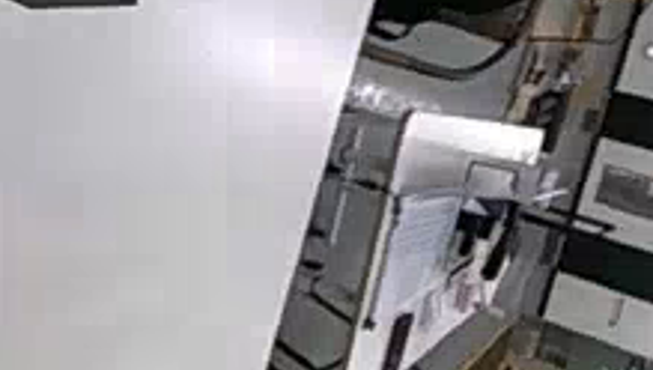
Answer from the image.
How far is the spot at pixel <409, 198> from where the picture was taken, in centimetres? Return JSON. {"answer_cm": 113.7}
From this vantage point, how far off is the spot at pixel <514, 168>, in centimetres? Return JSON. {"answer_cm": 146.7}
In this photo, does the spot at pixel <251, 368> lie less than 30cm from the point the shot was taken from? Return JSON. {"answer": false}
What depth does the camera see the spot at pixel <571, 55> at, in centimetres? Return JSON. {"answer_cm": 496.3}
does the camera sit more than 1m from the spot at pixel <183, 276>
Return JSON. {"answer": false}
